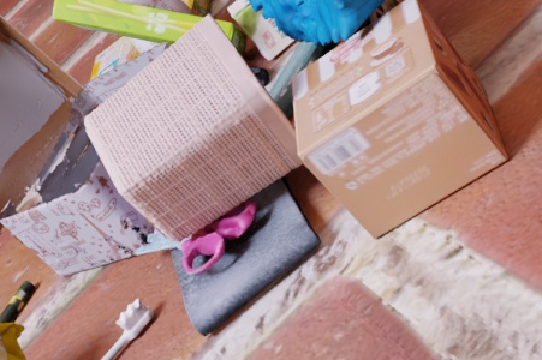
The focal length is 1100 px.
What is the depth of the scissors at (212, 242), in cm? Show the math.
Edge pixels: (181, 261), (255, 217)
Actual size across the view ≈ 5.9 cm
Size in pixels = √((255 − 181)² + (261 − 217)²) = 86 px
Distance from the camera = focal length × actual size ÷ size in pixels = 1100 × 5.9 ÷ 86 = 75.5 cm
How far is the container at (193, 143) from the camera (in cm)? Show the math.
Edge pixels: (116, 190), (262, 84)
Actual size across the view ≈ 11.7 cm
Size in pixels = √((262 − 116)² + (190 − 84)²) = 180 px
Distance from the camera = focal length × actual size ÷ size in pixels = 1100 × 11.7 ÷ 180 = 71.5 cm
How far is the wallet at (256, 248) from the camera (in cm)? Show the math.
Edge pixels: (183, 302), (308, 219)
Actual size across the view ≈ 9.9 cm
Size in pixels = √((308 − 183)² + (302 − 219)²) = 150 px
Distance from the camera = focal length × actual size ÷ size in pixels = 1100 × 9.9 ÷ 150 = 72.6 cm
